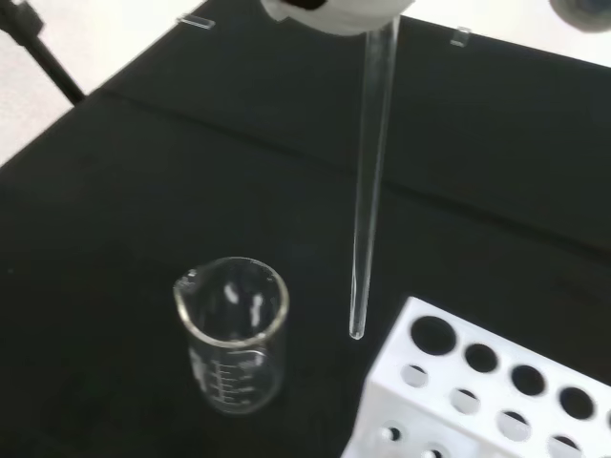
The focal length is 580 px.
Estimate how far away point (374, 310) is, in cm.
48.4
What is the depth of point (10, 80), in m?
1.68
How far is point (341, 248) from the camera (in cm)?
52.8
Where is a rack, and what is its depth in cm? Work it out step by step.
Pixel: (477, 392)
Opposite edges: (367, 377), (590, 377)
Size in the image = 590 − 367 = 223 px
Actual size ≈ 13.5 cm
Distance = focal length × actual size / size in the image = 580 × 13.5 / 223 = 35.1 cm
